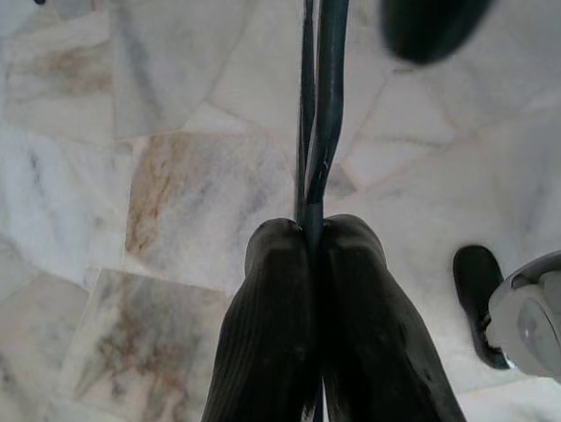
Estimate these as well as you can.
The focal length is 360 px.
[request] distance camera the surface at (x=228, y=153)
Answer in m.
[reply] It's roughly 0.725 m from the lens.
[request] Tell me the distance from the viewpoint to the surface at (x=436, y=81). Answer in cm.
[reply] The surface at (x=436, y=81) sits about 59.5 cm away.
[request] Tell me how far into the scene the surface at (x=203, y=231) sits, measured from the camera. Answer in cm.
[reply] It's about 73.9 cm away.
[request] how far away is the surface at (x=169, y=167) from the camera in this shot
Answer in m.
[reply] Close to 0.771 m.
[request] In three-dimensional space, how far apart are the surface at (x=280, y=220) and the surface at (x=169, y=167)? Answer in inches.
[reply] 28.7 in
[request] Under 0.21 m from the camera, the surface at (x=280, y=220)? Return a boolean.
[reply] True
